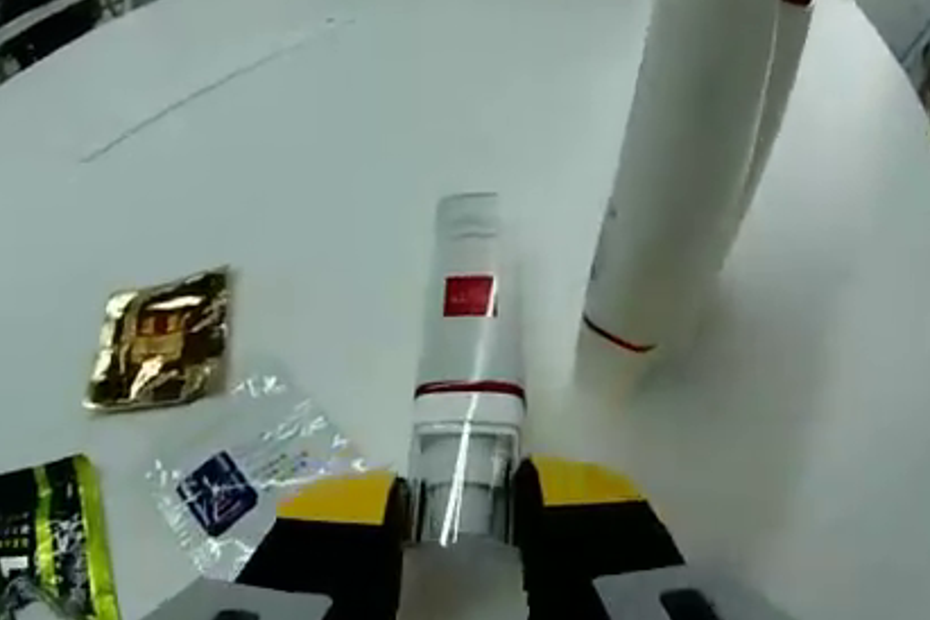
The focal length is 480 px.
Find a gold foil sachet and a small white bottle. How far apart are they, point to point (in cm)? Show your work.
Gold foil sachet: at (166, 333), depth ≈ 16.9 cm
Small white bottle: at (469, 415), depth ≈ 10.4 cm
Difference in the image plane ≈ 11.5 cm
Depth difference = 16.9 - 10.4 = 6.5 cm
Straight-line distance = √(difference in the image plane² + depth difference²) = √(11.5² + 6.5²) = 13.2 cm
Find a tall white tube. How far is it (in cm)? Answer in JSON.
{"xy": [675, 209], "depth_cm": 8.7}
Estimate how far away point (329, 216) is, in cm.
21.6
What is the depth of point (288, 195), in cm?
23.0
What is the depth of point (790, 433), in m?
0.120
